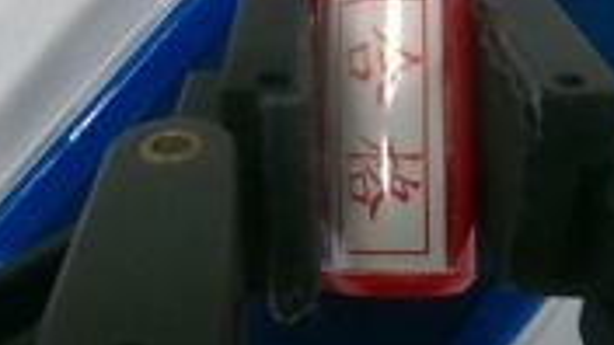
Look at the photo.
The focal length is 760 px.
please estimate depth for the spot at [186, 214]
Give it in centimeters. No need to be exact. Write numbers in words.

Seven centimetres

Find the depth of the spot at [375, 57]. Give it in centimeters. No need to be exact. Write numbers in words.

Ten centimetres

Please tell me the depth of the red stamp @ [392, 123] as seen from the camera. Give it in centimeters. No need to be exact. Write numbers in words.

Ten centimetres

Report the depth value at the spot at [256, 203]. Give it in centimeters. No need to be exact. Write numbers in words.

Nine centimetres

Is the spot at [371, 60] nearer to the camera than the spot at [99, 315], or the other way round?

The spot at [99, 315]

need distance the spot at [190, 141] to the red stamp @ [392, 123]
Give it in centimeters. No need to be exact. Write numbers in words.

Three centimetres

